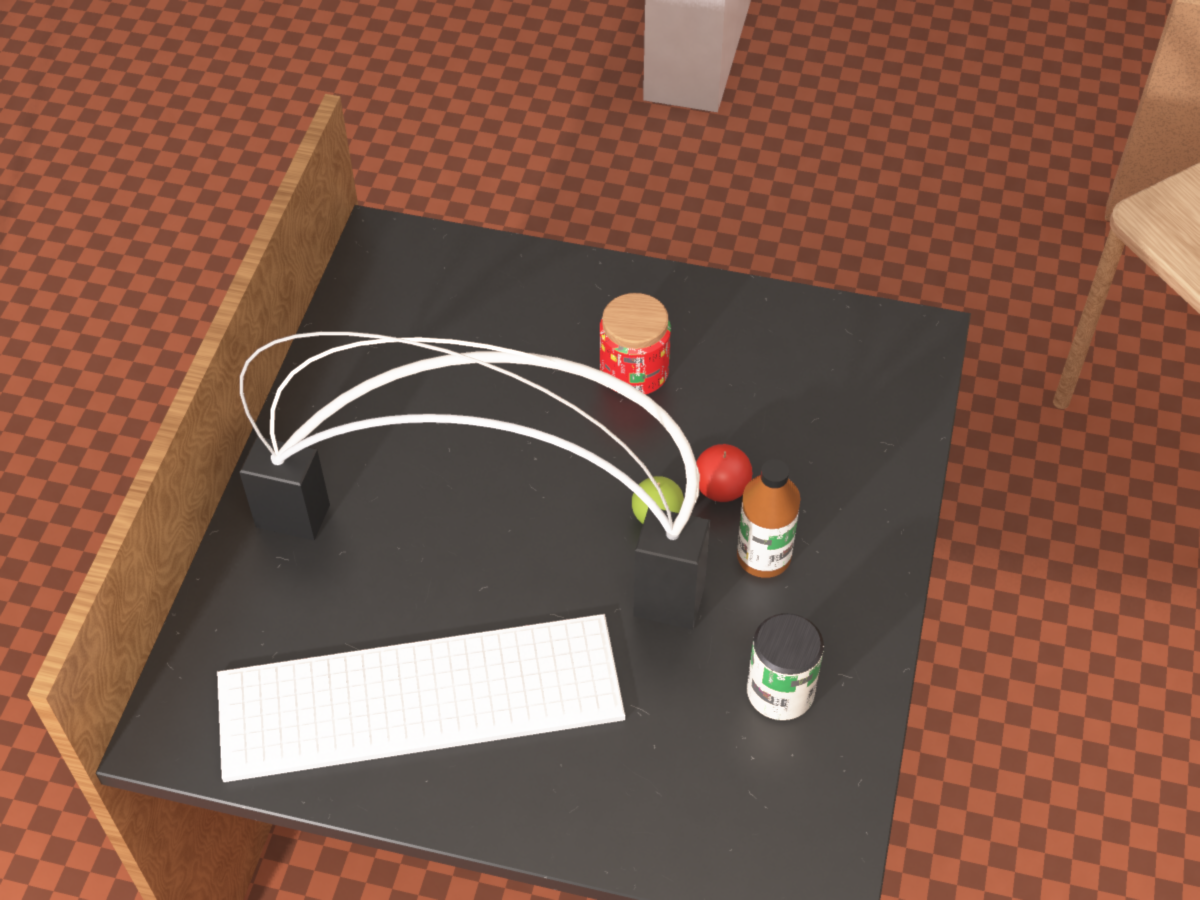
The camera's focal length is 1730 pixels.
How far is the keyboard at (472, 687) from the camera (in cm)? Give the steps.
Actual span ≈ 43.2 cm
Opposite edges: (220, 726), (614, 666)
Span in the image = √((614 - 220)² + (726 - 666)²) = 399 px
Depth = focal length × actual span / span in the image = 1730 × 43.2 / 399 = 187.3 cm
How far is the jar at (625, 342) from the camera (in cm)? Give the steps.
Actual span ≈ 8.3 cm
Opposite edges: (600, 341), (669, 344)
Span in the image = √((669 - 600)² + (344 - 341)²) = 69 px
Depth = focal length × actual span / span in the image = 1730 × 8.3 / 69 = 208.1 cm
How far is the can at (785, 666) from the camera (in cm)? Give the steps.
Actual span ≈ 7.1 cm
Opposite edges: (751, 660), (818, 673)
Span in the image = √((818 - 751)² + (673 - 660)²) = 68 px
Depth = focal length × actual span / span in the image = 1730 × 7.1 / 68 = 180.6 cm
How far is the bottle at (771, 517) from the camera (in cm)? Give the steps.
Actual span ≈ 6.1 cm
Opposite edges: (741, 514), (796, 521)
Span in the image = √((796 - 741)² + (521 - 514)²) = 55 px
Depth = focal length × actual span / span in the image = 1730 × 6.1 / 55 = 191.9 cm
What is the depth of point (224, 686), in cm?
189.4
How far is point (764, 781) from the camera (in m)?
1.838
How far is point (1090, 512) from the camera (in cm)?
284.3
